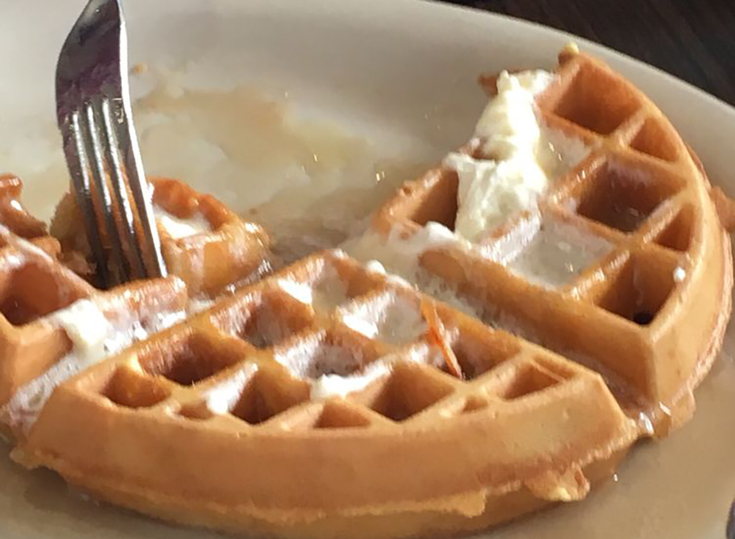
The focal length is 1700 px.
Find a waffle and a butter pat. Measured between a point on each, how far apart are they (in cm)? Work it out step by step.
Waffle: pixel (185, 243), depth ≈ 39.3 cm
Butter pat: pixel (510, 157), depth ≈ 41.3 cm
Gap across the image ≈ 8.0 cm
Depth gap = 41.3 − 39.3 = 2.0 cm
Distance = √(gap across the image² + depth gap²) = √(8.0² + 2.0²) = 8.2 cm
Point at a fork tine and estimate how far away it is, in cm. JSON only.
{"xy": [103, 187], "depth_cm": 39.2}
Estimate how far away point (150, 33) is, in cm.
49.3
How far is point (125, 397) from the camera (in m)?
0.36
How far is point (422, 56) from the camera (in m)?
0.49
